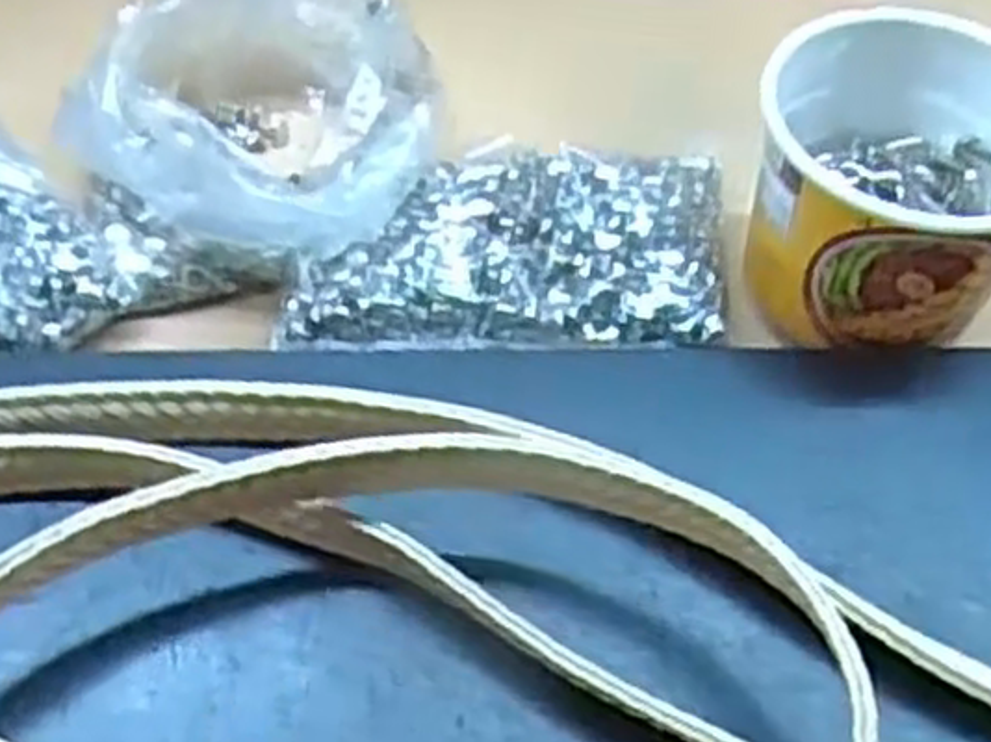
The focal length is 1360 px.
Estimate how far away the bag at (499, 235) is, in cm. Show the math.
Edges: (295, 264), (722, 258)
Real size ≈ 14.0 cm
Apparent size = √((722 − 295)² + (264 − 258)²) = 427 px
Depth = focal length × real size / apparent size = 1360 × 14.0 / 427 = 44.6 cm
